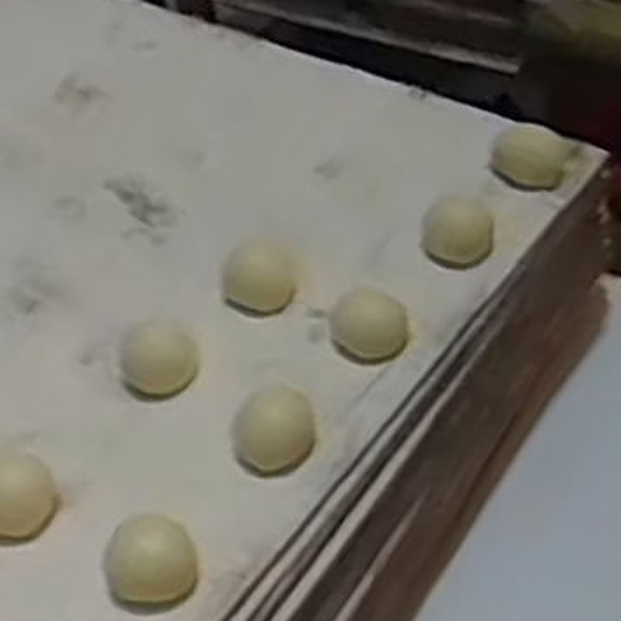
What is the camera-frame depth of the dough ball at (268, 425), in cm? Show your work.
Edges: (273, 385), (273, 476)
Real size across the line of sight ≈ 5.0 cm
Size in the image = 476 − 385 = 91 px
Focal length ≈ 1090 px
Depth = focal length × real size ÷ size in the image = 1090 × 5.0 ÷ 91 = 59.9 cm
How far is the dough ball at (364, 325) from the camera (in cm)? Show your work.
Edges: (329, 326), (409, 326)
Real size across the line of sight ≈ 4.8 cm
Size in the image = 409 − 329 = 80 px
Depth = focal length × real size ÷ size in the image = 1090 × 4.8 ÷ 80 = 65.4 cm
